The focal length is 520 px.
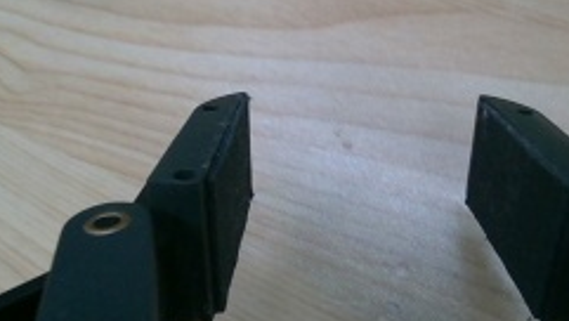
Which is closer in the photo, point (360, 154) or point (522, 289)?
point (522, 289)

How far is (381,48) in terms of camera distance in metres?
0.144

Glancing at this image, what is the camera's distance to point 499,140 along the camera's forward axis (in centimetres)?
8.8

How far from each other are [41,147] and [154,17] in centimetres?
5.4

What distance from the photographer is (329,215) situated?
124 mm

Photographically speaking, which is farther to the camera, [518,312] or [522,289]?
[518,312]

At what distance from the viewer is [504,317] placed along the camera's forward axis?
10.5 cm

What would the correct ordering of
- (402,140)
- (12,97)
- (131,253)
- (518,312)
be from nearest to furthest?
(131,253) < (518,312) < (402,140) < (12,97)

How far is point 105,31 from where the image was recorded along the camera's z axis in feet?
0.560

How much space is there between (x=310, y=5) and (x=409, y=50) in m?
0.036

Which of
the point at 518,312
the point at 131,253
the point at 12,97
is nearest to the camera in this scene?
the point at 131,253

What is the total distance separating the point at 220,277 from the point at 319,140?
0.201 ft

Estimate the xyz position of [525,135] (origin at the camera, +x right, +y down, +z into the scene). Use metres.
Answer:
(0.039, -0.004, 0.081)

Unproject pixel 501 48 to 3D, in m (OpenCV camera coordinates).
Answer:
(0.060, -0.031, 0.135)

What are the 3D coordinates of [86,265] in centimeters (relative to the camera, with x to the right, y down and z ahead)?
(-2.3, 1.2, 6.3)

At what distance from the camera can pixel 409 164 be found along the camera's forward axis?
125 mm

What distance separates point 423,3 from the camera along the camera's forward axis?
0.148 meters

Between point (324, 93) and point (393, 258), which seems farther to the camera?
point (324, 93)

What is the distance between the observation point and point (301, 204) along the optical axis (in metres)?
0.127

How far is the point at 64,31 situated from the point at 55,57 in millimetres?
11

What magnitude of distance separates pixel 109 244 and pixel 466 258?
0.077 meters

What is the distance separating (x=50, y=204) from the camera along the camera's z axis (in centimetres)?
14.3
